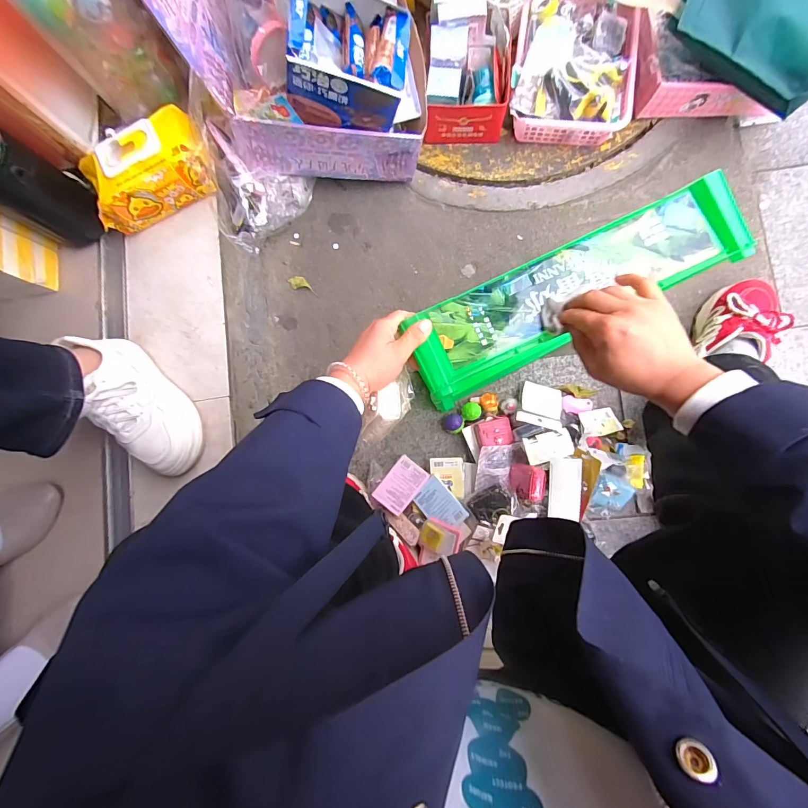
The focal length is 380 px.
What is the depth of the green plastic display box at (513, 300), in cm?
43.1
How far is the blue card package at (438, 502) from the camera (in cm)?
65.8
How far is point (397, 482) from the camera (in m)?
0.664
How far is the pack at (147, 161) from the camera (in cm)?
60.4
